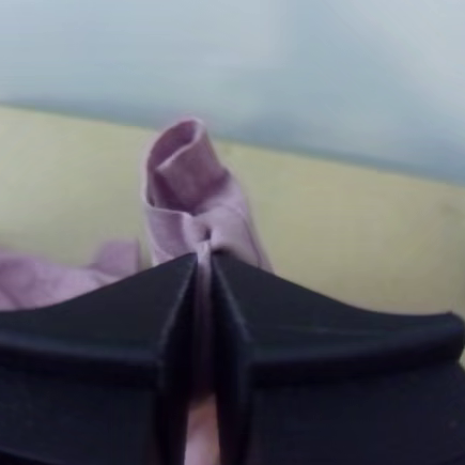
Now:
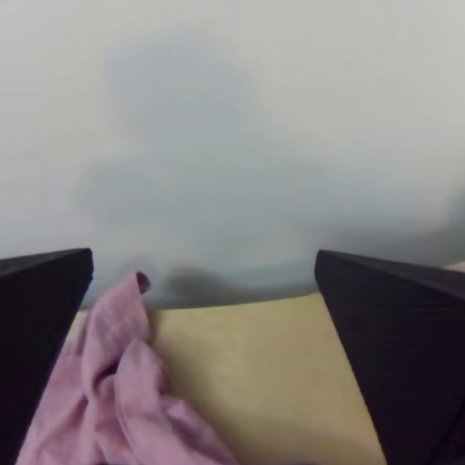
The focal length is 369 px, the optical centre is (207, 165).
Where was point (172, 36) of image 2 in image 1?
[351, 21]
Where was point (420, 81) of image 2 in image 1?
[463, 76]
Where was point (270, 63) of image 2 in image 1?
[391, 45]
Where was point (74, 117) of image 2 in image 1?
[290, 42]
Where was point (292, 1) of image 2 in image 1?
[408, 21]
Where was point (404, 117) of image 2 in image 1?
[451, 91]
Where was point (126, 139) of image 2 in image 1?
[313, 60]
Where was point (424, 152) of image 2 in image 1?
[459, 115]
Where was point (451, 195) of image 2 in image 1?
out of view
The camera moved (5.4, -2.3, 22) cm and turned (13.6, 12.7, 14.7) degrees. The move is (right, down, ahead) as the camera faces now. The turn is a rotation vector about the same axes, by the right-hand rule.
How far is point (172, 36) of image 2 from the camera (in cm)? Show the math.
In image 1: (351, 21)
Lens distortion: too large to triangulate
Depth ≈ 17.9 cm
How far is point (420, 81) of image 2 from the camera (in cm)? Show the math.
In image 1: (463, 76)
Lens distortion: too large to triangulate
Depth ≈ 19.9 cm
